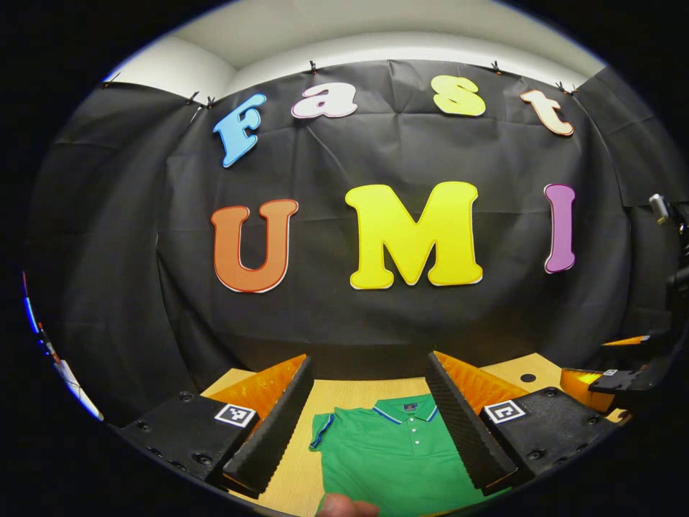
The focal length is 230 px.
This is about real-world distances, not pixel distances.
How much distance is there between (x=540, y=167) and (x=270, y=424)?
79.6 cm

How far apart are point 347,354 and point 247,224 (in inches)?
19.48

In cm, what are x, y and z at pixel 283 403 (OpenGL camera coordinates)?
(-3.1, -7.7, -8.5)

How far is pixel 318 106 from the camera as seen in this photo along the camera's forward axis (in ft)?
1.97

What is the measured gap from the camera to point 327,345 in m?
0.57

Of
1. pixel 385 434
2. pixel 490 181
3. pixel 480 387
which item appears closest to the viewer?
pixel 480 387

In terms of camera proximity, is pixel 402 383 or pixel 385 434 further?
pixel 402 383

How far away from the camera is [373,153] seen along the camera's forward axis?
564 mm

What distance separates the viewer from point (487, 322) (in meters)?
0.51

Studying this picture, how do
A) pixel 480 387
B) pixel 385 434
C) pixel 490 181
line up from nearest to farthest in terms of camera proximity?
1. pixel 480 387
2. pixel 385 434
3. pixel 490 181

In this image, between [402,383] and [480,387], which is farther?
[402,383]

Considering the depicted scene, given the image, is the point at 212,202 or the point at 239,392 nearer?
the point at 239,392

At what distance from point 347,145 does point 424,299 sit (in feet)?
1.71

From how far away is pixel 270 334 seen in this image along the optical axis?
1.953 feet

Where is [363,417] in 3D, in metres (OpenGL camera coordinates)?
(0.030, -0.422, -0.414)

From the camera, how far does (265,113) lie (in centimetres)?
62.2

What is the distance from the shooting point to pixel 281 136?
2.010 feet

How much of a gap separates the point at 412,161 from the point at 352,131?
0.677ft

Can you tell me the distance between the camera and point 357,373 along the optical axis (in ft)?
1.91

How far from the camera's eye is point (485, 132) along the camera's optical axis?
503mm

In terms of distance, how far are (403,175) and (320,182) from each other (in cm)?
22.3

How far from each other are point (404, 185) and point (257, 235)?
0.42 meters

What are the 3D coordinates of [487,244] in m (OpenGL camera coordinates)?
(0.365, 0.043, -0.505)
